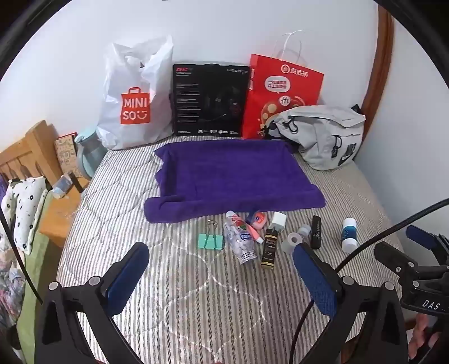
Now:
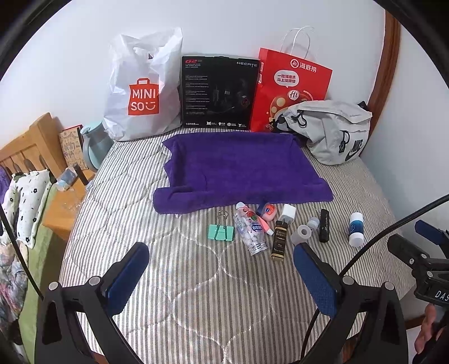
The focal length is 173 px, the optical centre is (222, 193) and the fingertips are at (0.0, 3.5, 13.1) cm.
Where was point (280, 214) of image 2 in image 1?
[270, 222]
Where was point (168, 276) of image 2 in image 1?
[159, 284]
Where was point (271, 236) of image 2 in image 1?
[261, 244]
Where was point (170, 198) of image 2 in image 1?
[161, 208]
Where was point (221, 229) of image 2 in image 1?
[211, 238]
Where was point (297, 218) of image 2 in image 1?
[287, 226]
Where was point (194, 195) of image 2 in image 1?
[184, 204]
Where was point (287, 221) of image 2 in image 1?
[277, 228]
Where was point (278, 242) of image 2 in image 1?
[268, 250]
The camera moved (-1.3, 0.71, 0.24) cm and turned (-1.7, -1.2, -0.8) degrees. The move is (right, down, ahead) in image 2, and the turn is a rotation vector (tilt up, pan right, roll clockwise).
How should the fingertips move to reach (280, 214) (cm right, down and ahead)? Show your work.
Same point in image 1: (270, 222)
Lens distortion: small
Without the rotation = (270, 222) rotated by (1.7, 1.2, 0.8) degrees = (273, 218)
Shift in x = 273 - 280 = -7 px, too small to triangulate
Estimated depth: about 32.6 cm
Right of the camera: about 11.5 cm
Down from the camera: about 4.0 cm
From the fingertips = (right, down, depth) - fingertips = (11.5, 4.0, 32.6) - (0.0, 3.5, 13.1) = (11.5, 0.5, 19.5) cm
Between the fingers? no
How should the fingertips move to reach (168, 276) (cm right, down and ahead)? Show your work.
Same point in image 1: (159, 284)
Lens distortion: too large to triangulate
Estimated depth: about 24.2 cm
Right of the camera: about -8.4 cm
Down from the camera: about 13.1 cm
From the fingertips = (right, down, depth) - fingertips = (-8.4, 13.1, 24.2) - (0.0, 3.5, 13.1) = (-8.4, 9.6, 11.1) cm
Between the fingers? no
